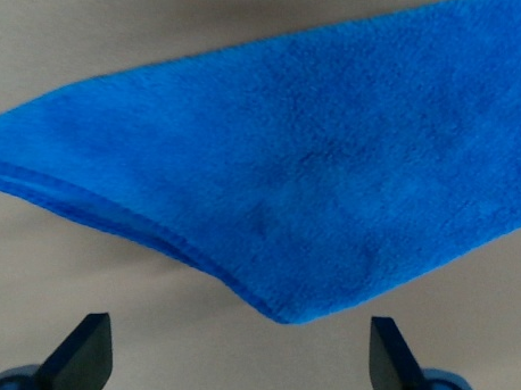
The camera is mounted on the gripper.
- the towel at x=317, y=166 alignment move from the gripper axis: 28 mm right, 58 mm up
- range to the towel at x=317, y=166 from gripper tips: 66 mm
